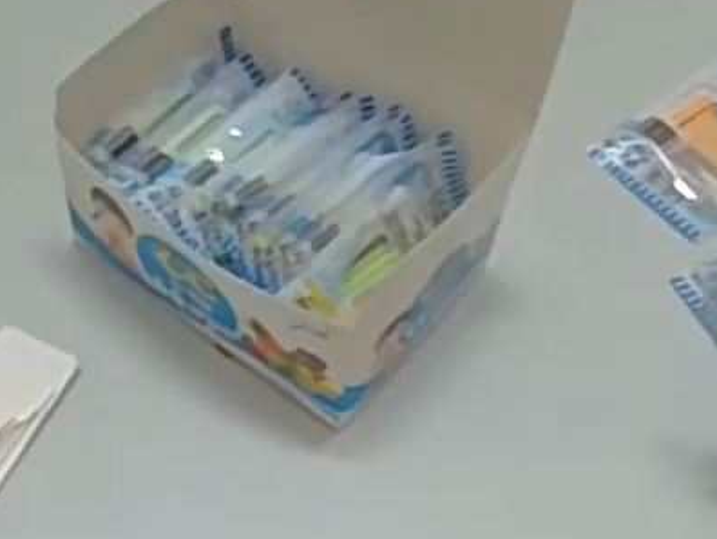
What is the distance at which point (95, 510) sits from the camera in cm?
45.8

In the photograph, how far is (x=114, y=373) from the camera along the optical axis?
470 mm

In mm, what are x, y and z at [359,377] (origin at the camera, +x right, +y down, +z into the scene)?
(0, 38, 440)

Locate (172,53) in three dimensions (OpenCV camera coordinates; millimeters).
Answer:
(-76, -89, 497)

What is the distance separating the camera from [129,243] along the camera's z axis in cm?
46.6

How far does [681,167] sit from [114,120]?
0.846ft

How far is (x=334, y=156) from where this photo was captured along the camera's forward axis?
0.478m

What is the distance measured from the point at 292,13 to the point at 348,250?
0.344ft

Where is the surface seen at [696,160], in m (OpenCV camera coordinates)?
(0.156, -0.051, 0.559)

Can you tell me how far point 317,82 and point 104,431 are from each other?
0.166m

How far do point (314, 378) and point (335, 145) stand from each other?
98 mm

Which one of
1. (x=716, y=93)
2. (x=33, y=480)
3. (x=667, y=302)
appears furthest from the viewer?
(x=716, y=93)

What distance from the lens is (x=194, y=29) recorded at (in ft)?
1.643

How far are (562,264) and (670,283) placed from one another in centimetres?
4.6

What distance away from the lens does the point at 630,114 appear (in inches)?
22.41

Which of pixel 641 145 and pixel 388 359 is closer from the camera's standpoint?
pixel 388 359

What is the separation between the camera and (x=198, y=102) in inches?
20.03

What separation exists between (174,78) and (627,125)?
213 mm

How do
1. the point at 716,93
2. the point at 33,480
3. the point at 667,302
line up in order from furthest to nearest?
the point at 716,93, the point at 667,302, the point at 33,480

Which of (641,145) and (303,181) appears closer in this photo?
(303,181)

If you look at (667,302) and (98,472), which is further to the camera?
(667,302)

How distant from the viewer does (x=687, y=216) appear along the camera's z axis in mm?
546

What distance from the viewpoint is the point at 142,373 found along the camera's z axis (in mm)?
475
